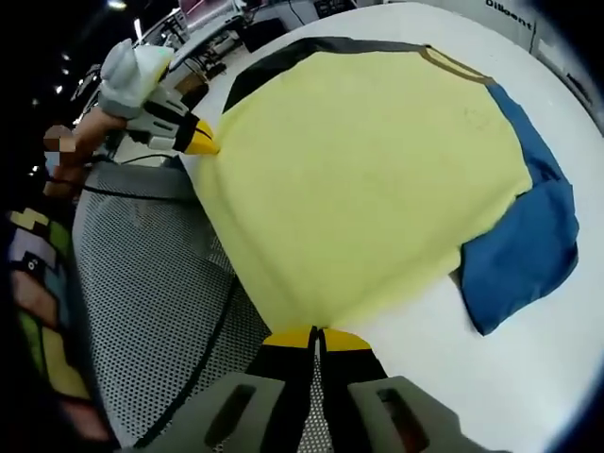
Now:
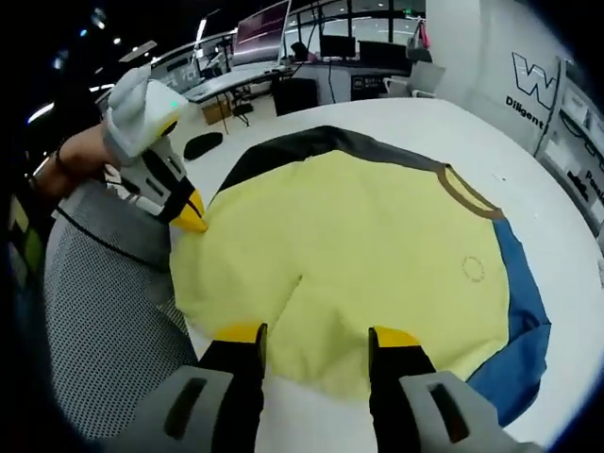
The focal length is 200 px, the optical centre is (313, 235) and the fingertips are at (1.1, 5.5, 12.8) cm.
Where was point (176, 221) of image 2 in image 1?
[190, 148]
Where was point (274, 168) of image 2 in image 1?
[265, 83]
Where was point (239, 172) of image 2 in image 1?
[235, 95]
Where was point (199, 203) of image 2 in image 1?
[207, 128]
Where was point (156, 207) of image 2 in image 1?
[168, 141]
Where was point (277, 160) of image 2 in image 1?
[266, 77]
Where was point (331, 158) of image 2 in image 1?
[315, 59]
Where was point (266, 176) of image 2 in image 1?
[260, 90]
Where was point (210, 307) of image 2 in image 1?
[242, 207]
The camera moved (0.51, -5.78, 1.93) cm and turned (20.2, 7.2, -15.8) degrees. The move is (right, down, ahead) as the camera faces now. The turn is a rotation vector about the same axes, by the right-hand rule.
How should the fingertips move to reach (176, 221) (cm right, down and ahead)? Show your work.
Match in image 1: (190, 148)
Lens distortion: too large to triangulate
Estimated depth ~ 18.4 cm
Right of the camera ~ -15.2 cm
Down from the camera ~ -1.6 cm
Offset = (right, down, depth) - fingertips = (-15.2, -1.6, 18.4) - (1.1, 5.5, 12.8) = (-16.3, -7.1, 5.6) cm
Is that point where the fingertips would close? no
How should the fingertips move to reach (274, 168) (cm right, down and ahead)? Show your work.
Match in image 1: (265, 83)
Lens distortion: too large to triangulate
Estimated depth ~ 28.3 cm
Right of the camera ~ -5.9 cm
Down from the camera ~ -10.1 cm
Offset = (right, down, depth) - fingertips = (-5.9, -10.1, 28.3) - (1.1, 5.5, 12.8) = (-7.0, -15.6, 15.5) cm
Is that point where the fingertips would close? no
